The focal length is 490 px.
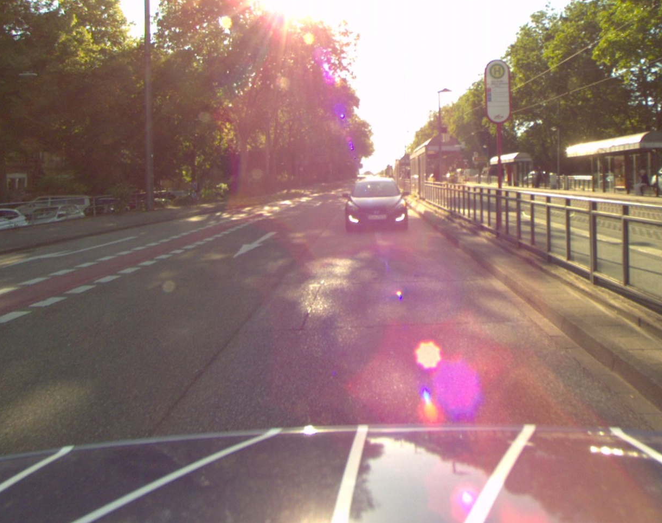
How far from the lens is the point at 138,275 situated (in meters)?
9.48

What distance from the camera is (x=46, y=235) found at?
1593 cm

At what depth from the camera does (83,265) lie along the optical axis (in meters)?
10.8

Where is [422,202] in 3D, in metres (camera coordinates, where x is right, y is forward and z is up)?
(4.47, 22.91, 2.80)

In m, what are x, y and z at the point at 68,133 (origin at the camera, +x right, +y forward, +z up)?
(-17.66, 33.92, 8.79)

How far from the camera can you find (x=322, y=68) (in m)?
45.4

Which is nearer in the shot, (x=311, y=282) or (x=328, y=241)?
(x=311, y=282)

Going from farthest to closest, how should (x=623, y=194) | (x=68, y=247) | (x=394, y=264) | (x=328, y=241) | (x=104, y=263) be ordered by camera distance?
(x=623, y=194) > (x=68, y=247) > (x=328, y=241) > (x=104, y=263) > (x=394, y=264)

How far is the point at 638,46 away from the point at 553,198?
13.0m

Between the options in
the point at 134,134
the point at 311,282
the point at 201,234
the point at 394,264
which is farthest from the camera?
the point at 134,134

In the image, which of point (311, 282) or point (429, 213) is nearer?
point (311, 282)

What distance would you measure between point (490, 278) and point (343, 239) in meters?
6.06

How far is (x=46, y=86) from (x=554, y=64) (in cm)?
4046

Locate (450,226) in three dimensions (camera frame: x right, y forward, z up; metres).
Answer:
(3.45, 13.71, 0.99)

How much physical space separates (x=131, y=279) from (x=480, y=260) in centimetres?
616

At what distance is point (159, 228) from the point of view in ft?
59.8

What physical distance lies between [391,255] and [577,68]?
40.0 meters

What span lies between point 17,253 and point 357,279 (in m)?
9.36

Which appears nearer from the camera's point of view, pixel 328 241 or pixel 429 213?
pixel 328 241

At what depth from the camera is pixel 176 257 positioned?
11447mm

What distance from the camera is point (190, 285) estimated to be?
8388mm

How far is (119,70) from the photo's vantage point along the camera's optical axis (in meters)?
29.5

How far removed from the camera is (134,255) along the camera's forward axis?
1213 centimetres
